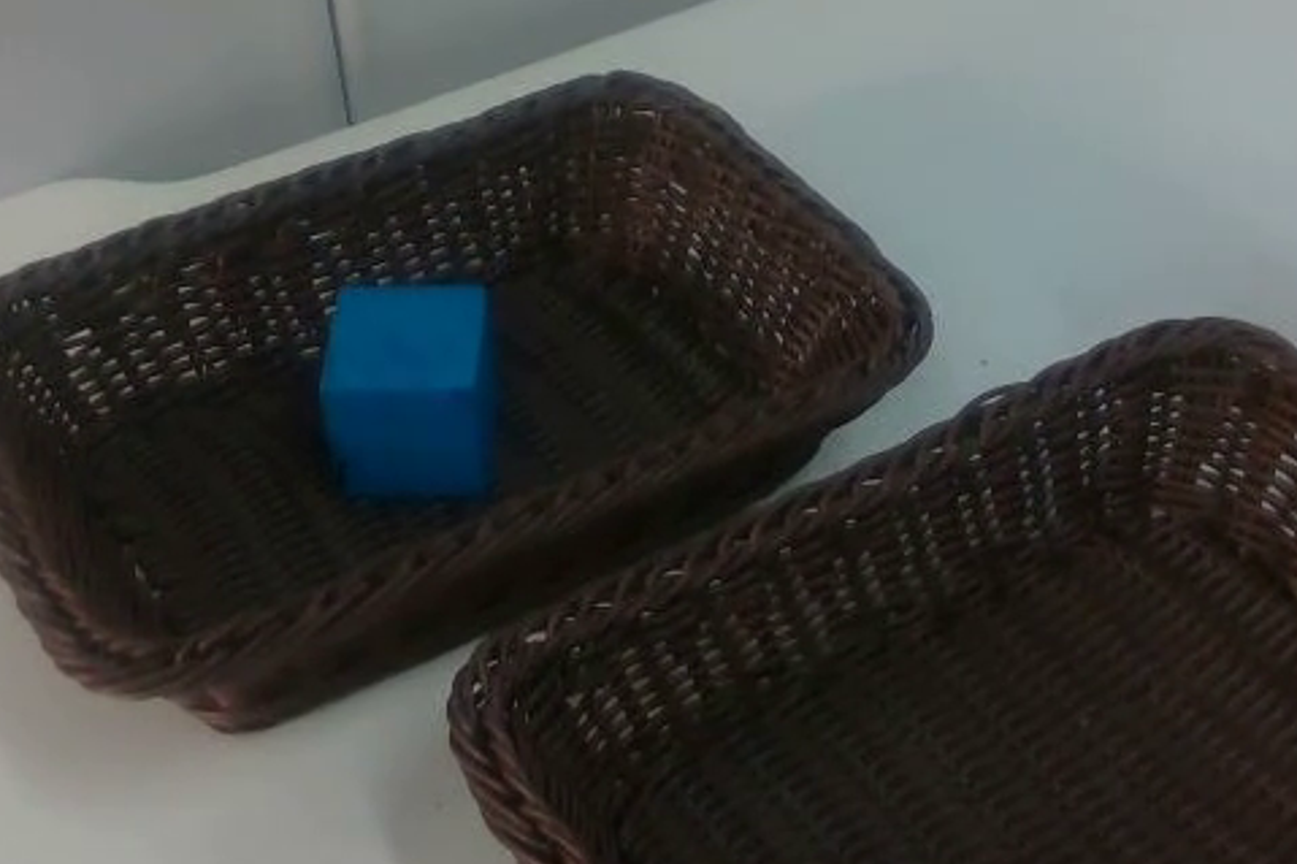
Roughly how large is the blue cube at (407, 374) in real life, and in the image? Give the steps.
True span: about 7.0 cm
Opposite edges: (404, 284), (412, 498)
Span in pixels = sqrt((412 - 404)^2 + (498 - 284)^2) = 214 px
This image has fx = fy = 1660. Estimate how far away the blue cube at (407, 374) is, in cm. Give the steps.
Depth = focal length * true span / span in pixels = 1660 * 7.0 / 214 = 54.3 cm
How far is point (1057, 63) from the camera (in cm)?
75.0
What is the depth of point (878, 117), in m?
0.726
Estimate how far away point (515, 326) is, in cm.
61.4
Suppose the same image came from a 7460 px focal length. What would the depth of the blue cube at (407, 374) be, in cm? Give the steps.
Depth = focal length * true span / span in pixels = 7460 * 7.0 / 214 = 244.0 cm
